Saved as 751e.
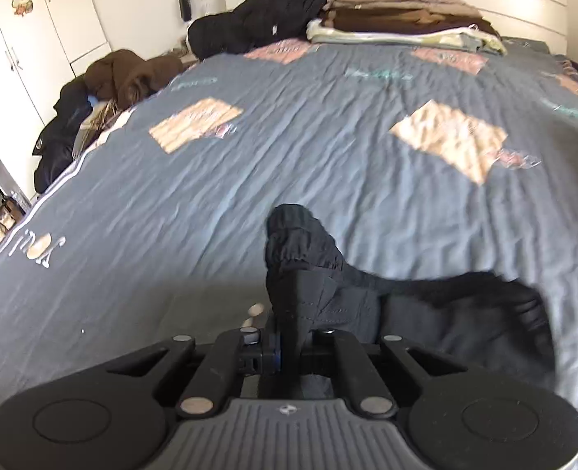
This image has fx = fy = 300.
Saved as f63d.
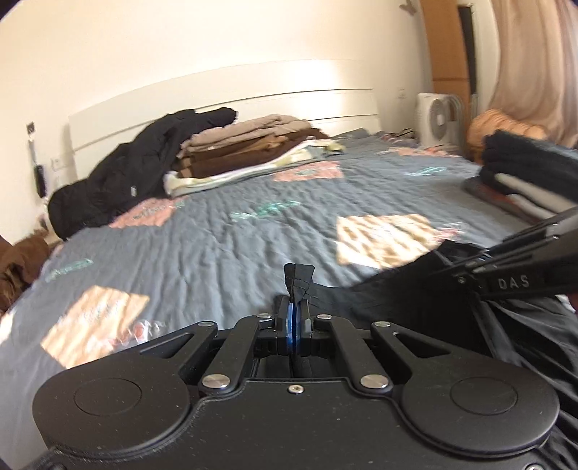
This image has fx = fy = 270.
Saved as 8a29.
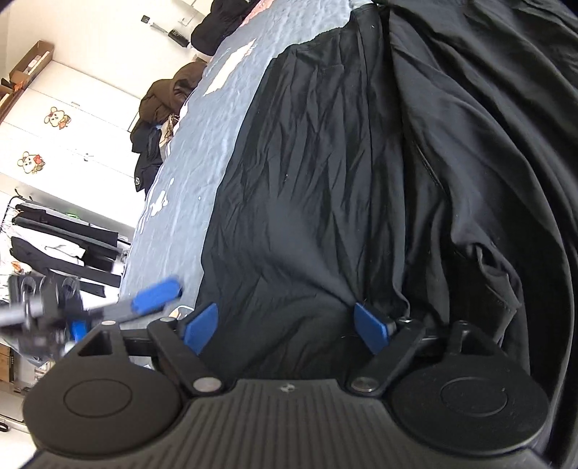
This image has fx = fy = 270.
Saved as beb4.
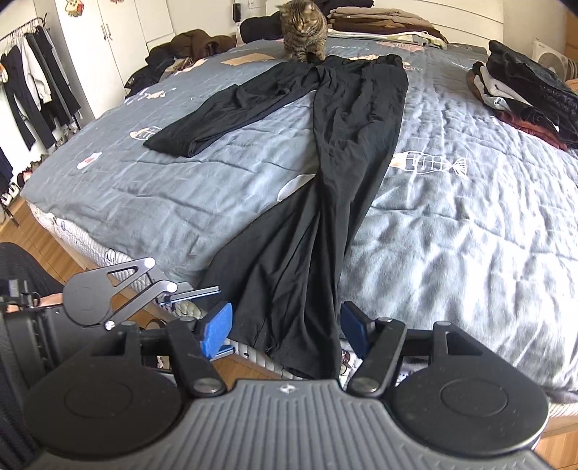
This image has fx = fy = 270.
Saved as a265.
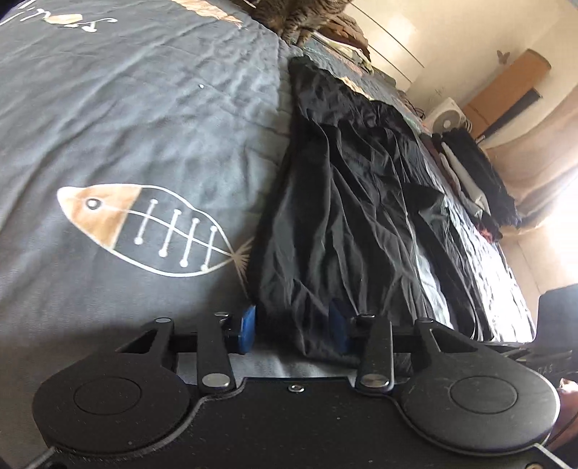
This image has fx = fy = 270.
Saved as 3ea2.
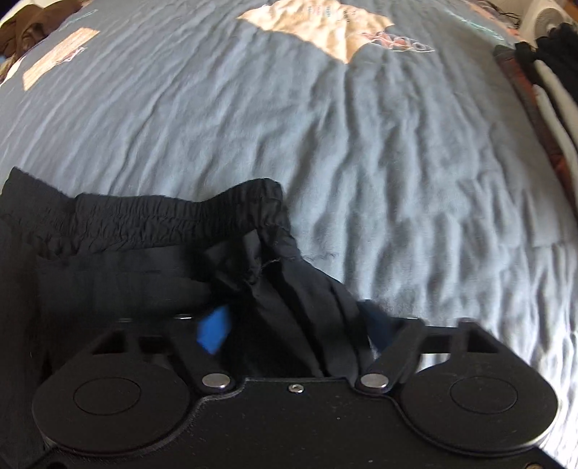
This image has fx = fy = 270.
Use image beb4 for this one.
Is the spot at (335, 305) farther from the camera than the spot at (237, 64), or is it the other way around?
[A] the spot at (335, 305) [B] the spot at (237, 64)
B
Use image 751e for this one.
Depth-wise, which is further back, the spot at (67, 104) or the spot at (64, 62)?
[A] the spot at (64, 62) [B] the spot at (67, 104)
A
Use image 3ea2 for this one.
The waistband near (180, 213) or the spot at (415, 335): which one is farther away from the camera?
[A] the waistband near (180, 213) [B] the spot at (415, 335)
A
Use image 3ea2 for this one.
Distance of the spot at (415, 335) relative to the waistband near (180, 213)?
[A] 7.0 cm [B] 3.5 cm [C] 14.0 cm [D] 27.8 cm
C
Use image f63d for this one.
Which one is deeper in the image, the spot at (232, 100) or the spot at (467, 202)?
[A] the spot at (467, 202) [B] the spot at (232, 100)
B
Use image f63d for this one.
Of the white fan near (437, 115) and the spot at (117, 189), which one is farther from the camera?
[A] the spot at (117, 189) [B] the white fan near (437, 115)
B
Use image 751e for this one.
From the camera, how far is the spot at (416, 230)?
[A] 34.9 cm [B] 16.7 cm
A
